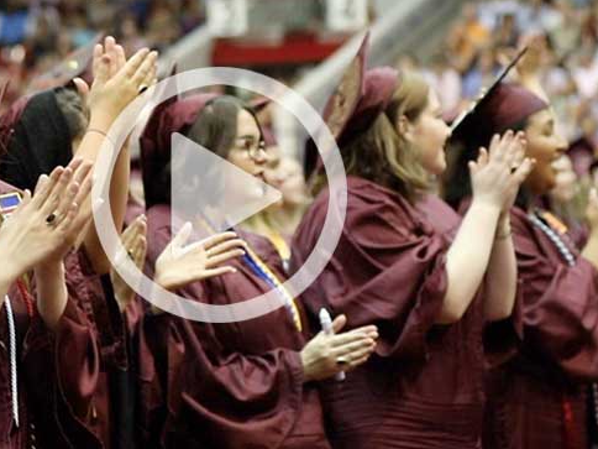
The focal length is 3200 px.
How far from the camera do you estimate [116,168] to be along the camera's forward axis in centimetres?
772

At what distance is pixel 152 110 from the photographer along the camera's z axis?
9.62 metres

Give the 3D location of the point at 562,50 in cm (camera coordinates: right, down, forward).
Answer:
(255, -169, 3106)

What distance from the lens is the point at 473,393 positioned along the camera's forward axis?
9737mm

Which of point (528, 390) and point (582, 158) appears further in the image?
point (582, 158)

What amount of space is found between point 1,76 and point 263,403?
24.4m

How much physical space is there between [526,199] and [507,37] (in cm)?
1975

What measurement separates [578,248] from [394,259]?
3.02 m

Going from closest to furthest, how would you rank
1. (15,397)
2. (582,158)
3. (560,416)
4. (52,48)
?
1. (15,397)
2. (560,416)
3. (582,158)
4. (52,48)

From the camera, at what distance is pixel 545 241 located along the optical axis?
449 inches

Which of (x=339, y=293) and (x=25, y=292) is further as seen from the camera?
(x=339, y=293)

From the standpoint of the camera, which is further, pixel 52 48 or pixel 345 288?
pixel 52 48

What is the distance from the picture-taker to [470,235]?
9.48 meters

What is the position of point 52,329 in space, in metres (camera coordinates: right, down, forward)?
(-0.52, 0.22, 6.71)

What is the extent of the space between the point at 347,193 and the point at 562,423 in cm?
166

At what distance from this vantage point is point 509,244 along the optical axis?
33.3ft

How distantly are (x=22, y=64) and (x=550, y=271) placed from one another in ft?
79.1

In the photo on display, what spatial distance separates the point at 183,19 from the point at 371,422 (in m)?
29.1

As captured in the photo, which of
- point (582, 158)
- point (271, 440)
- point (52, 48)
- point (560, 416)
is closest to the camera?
point (271, 440)

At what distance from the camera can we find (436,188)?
11936 mm

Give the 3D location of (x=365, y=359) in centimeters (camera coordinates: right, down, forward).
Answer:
(18, 37, 887)

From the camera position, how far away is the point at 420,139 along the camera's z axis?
1008 centimetres

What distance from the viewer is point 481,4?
35.6 m
